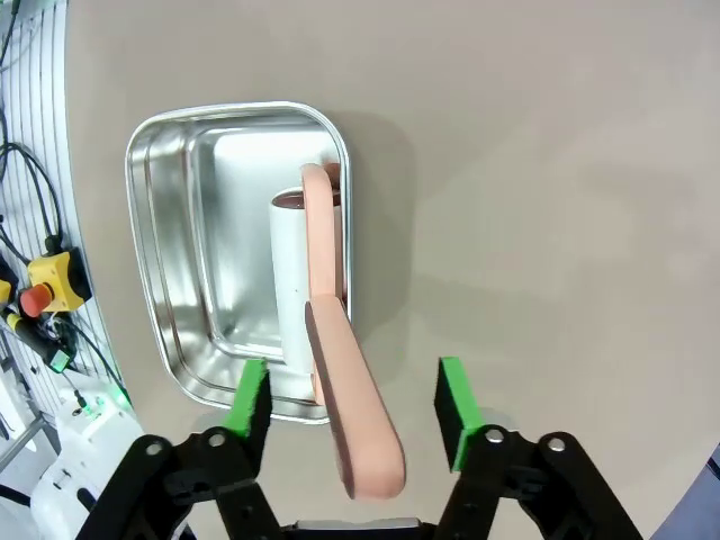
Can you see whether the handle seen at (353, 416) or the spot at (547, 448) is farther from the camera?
The handle seen at (353, 416)

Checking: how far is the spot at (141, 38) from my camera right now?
8.6 in

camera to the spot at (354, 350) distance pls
6.1 in

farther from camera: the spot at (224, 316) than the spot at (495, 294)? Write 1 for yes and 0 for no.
1

